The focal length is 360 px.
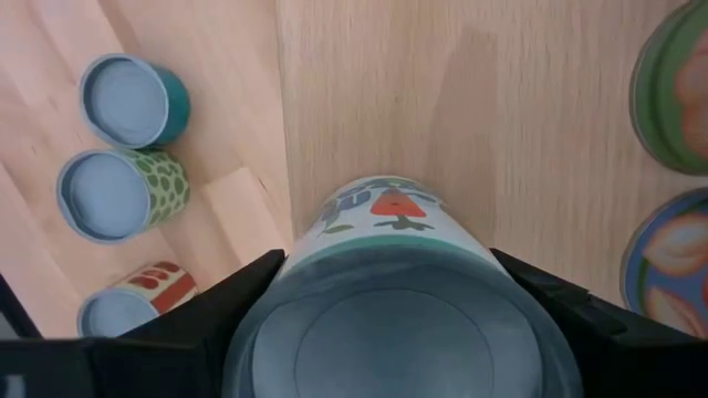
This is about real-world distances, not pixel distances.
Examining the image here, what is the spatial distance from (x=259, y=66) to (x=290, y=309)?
24.3 cm

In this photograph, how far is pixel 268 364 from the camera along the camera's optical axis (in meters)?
0.07

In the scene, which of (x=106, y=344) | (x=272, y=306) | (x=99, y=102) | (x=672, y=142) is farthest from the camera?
(x=99, y=102)

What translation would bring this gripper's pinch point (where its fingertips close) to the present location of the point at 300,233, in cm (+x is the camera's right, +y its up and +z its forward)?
(-3.1, 0.5, 3.6)

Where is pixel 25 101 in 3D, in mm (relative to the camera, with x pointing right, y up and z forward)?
(-254, 78, 277)

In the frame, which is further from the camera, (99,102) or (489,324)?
(99,102)

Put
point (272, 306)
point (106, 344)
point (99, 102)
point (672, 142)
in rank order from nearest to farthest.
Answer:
1. point (106, 344)
2. point (272, 306)
3. point (672, 142)
4. point (99, 102)

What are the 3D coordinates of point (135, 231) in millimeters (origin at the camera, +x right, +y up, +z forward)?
(-146, -20, 241)

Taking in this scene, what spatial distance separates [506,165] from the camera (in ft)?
0.46

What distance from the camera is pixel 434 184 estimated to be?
0.462 feet

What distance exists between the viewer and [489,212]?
0.469 ft

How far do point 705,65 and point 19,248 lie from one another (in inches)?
17.26

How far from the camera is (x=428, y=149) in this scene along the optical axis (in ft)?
0.46

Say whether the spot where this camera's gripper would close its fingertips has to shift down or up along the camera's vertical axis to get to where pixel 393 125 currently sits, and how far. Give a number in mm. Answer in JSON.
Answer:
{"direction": "up", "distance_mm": 48}

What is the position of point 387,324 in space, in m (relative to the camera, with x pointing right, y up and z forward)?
(0.007, -0.024, 0.070)

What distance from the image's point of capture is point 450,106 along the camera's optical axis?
13.6 cm

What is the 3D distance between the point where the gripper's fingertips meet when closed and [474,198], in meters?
0.05

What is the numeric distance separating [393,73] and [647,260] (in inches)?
4.90

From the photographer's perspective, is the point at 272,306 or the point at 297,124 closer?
the point at 272,306

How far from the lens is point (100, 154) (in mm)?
233

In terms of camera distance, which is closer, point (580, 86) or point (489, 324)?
point (489, 324)

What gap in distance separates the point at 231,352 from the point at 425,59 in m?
0.12

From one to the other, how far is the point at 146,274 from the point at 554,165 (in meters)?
0.29

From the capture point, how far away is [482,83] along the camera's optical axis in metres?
0.13

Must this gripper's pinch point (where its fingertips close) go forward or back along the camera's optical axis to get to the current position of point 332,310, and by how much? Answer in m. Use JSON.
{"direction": "back", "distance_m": 0.039}

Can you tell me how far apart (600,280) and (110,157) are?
28.3cm

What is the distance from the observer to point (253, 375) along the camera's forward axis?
0.08 metres
